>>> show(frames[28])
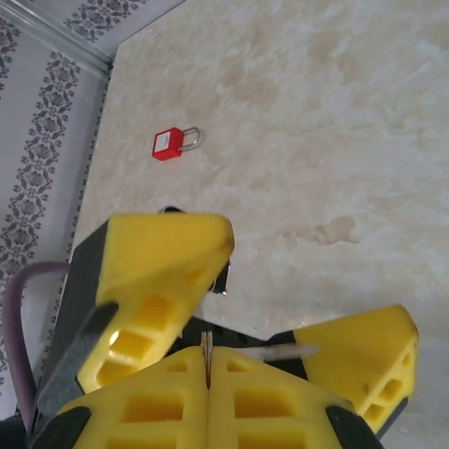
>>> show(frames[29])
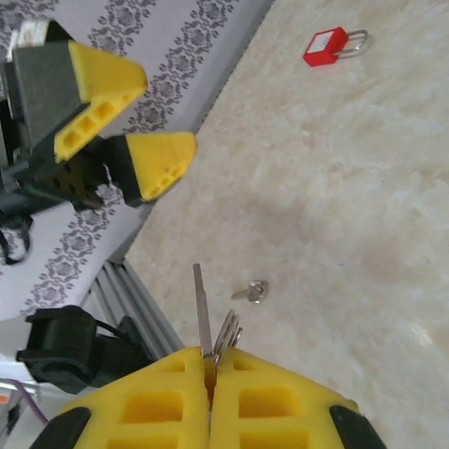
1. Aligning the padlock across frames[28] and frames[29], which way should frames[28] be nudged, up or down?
up
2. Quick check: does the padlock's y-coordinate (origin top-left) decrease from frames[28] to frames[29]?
yes
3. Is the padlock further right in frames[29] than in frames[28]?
yes
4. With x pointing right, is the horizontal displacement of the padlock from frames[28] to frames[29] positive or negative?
positive
